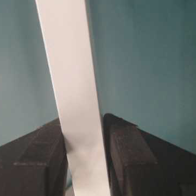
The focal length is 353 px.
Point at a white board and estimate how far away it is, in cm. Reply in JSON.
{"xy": [70, 67], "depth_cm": 12.0}
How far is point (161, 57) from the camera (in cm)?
43.5
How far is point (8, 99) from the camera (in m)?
0.47
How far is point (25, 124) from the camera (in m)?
0.49
